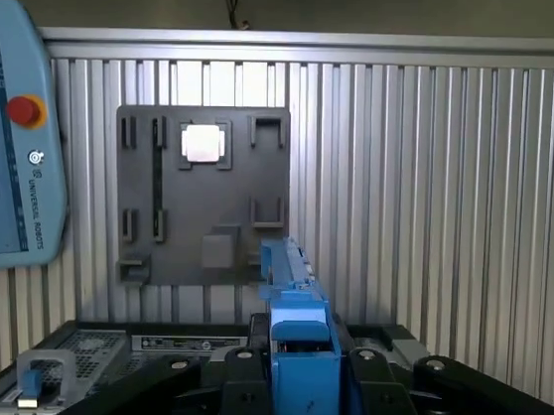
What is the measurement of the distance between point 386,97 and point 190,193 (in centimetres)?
26.9

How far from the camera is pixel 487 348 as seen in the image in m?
0.512

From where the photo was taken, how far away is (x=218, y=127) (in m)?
0.451

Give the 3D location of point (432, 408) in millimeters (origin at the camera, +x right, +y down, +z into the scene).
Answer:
(39, 51, 99)

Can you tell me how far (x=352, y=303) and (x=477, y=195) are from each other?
0.685 feet

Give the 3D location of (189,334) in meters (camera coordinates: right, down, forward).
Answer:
(-0.107, 0.153, 0.470)

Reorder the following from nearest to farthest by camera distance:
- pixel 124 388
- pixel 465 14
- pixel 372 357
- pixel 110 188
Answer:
pixel 124 388, pixel 372 357, pixel 110 188, pixel 465 14

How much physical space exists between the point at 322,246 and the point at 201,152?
0.613 ft

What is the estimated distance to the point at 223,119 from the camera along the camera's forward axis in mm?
463

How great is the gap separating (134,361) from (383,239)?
33.1 centimetres

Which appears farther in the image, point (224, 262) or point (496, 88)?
point (496, 88)

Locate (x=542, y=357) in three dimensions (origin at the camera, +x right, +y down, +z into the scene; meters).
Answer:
(0.349, 0.198, 0.518)

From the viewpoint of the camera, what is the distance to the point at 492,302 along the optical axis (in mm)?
508

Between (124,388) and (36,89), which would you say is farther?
(36,89)

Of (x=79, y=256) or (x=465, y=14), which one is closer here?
(x=79, y=256)

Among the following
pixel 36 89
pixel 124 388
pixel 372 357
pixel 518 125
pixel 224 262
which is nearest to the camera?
pixel 124 388

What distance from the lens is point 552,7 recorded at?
1345 mm

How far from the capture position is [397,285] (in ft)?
1.638

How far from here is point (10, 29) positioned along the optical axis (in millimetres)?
403

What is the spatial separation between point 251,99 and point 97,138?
190 millimetres

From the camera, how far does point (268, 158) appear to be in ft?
1.548

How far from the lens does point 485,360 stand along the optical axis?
1.684ft

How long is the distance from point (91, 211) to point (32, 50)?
18.8 cm
